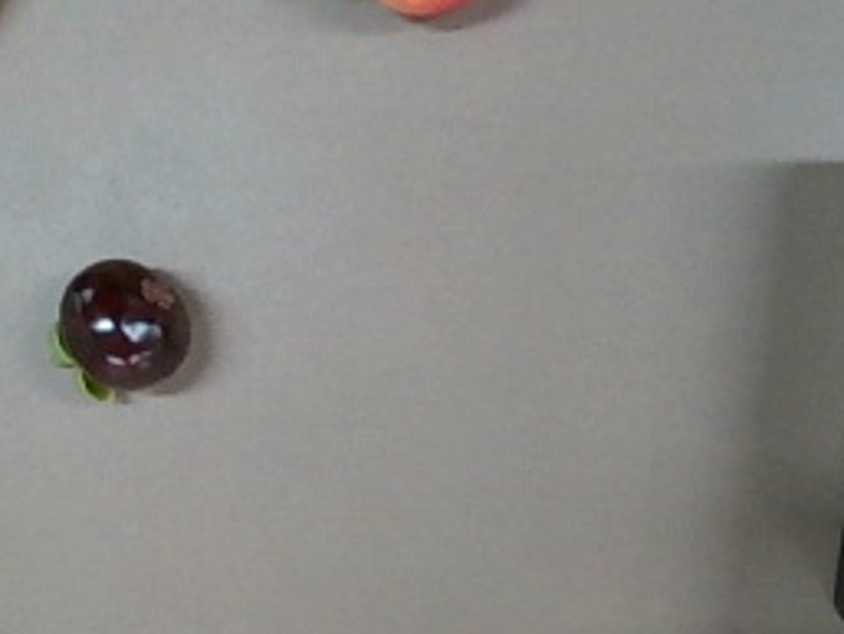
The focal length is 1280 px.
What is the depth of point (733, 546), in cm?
62.7
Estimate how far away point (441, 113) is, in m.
0.607
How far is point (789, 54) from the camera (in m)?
0.598
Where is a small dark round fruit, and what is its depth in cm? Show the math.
Pixel: (119, 313)
Endpoints: (57, 325), (188, 325)
Apparent size = 188 - 57 = 131 px
Real size ≈ 5.9 cm
Distance from the camera = focal length · real size / apparent size = 1280 · 5.9 / 131 = 57.6 cm
